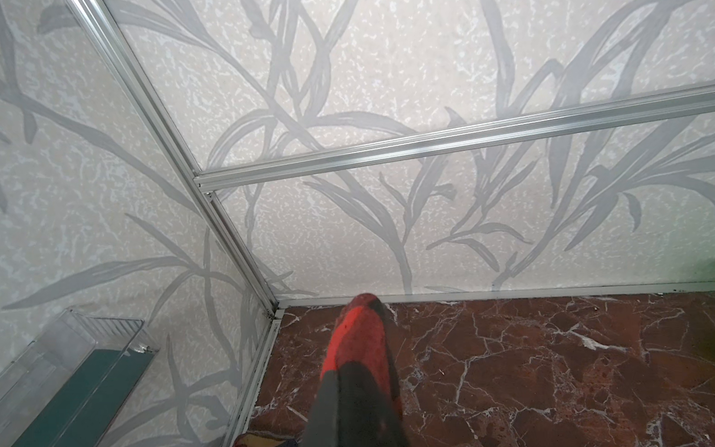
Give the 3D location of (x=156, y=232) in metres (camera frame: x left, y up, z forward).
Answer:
(0.374, -0.015, 0.555)

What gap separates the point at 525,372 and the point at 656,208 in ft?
1.21

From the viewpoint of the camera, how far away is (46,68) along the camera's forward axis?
401 mm

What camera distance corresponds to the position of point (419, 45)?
455 mm

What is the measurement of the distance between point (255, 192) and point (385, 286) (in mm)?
388

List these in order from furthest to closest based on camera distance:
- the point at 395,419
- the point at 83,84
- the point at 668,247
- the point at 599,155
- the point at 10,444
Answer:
the point at 668,247 → the point at 599,155 → the point at 83,84 → the point at 10,444 → the point at 395,419

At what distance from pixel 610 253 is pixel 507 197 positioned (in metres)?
0.26

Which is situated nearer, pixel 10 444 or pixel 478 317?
pixel 10 444

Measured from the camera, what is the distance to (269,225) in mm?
711

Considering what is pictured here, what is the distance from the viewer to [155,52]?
19.42 inches

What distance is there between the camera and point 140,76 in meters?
0.51

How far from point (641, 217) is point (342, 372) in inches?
29.23

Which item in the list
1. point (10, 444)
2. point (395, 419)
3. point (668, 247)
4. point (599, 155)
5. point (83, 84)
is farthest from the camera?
point (668, 247)

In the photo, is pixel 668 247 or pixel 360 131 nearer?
pixel 360 131

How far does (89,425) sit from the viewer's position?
0.34 meters

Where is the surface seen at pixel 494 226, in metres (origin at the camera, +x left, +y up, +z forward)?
(-0.282, -0.005, 0.647)

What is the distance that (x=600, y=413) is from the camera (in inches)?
20.66

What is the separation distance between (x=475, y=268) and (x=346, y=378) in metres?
0.70

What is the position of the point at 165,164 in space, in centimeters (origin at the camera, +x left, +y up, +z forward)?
(37.6, 10.8, 58.3)

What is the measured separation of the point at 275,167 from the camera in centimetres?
58.8

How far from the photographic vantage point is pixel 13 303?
1.168ft

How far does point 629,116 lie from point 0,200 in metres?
0.83

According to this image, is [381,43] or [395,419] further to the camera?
[381,43]
